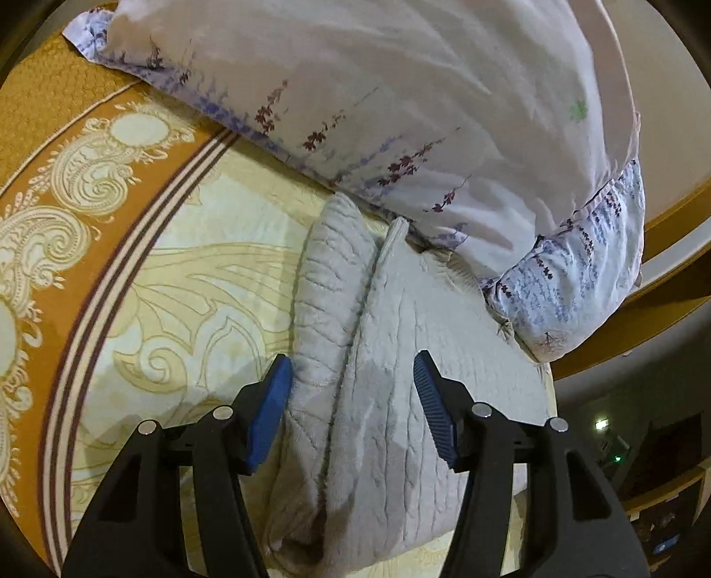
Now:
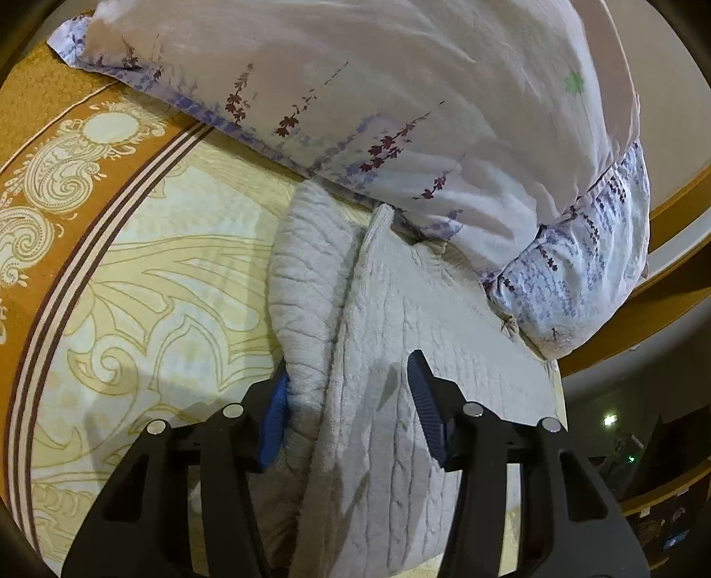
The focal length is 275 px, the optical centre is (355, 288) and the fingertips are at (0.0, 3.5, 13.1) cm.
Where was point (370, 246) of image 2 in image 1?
[387, 256]
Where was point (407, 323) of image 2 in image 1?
[418, 326]
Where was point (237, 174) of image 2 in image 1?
[265, 183]
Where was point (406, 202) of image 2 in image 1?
[417, 214]
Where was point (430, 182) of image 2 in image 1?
[440, 197]
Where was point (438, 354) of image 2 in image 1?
[443, 354]
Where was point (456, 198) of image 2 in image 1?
[463, 211]
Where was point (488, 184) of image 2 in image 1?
[492, 200]
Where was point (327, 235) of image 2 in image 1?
[355, 247]
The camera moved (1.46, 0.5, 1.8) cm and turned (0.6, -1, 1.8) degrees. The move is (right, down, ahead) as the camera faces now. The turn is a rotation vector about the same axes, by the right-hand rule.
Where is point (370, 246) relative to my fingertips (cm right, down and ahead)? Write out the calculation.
In image 1: (387, 256)
Lens distortion: small
Corrected for the turn = (387, 256) rotated by (-0.6, 1, -1.8) degrees = (391, 258)
Shift in x = 391 − 370 = 21 px
Pixels from centre = 391 − 355 = 36 px
Depth = (focal length × move right − pixels from centre × move ahead) / shift = (275 × 1.46 − 36 × 1.8) / 21 = (401.5 − 64.8) / 21 = 336.7 / 21 = 16.0 cm
Right of the camera = (x − centre x) × depth / focal length = (370 − 355) × 16.0 / 275 = 0.9 cm
Down from the camera = (y − centre y) × depth / focal length = (246 − 288) × 16.0 / 275 = -2.4 cm
Offset = (right, down, depth) − fingertips = (0.9, -2.4, 16.0) − (0.0, 3.5, 13.1) = (0.9, -5.9, 2.9) cm
Would closing now pinch that exact spot? no
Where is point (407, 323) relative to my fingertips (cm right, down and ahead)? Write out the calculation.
In image 1: (418, 326)
Lens distortion: too large to triangulate
Depth by eye ≈ 16.0 cm
Right of the camera = (x − centre x) × depth / focal length = (407 − 355) × 16.0 / 275 = 3.0 cm
Down from the camera = (y − centre y) × depth / focal length = (323 − 288) × 16.0 / 275 = 2.0 cm
Offset = (right, down, depth) − fingertips = (3.0, 2.0, 16.0) − (0.0, 3.5, 13.1) = (3.0, -1.5, 2.9) cm
Would closing now pinch that exact spot? no
